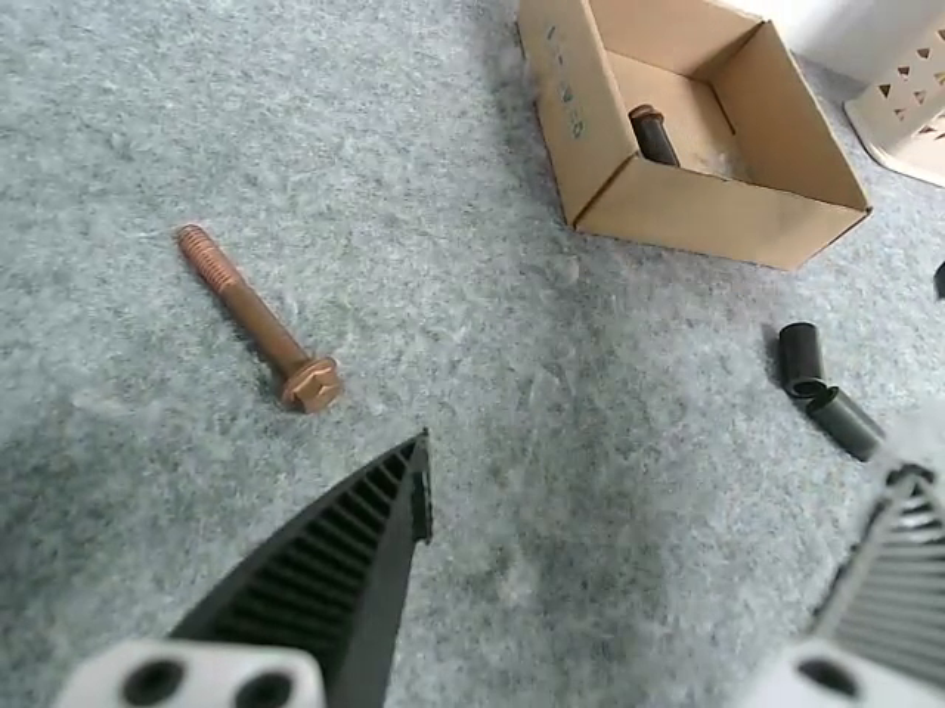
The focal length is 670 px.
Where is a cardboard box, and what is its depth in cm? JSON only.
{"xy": [694, 208], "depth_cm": 30.6}
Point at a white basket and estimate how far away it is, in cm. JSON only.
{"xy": [901, 89], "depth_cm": 47.4}
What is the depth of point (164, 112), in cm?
24.5
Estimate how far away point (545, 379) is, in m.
0.257
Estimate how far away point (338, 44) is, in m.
0.305
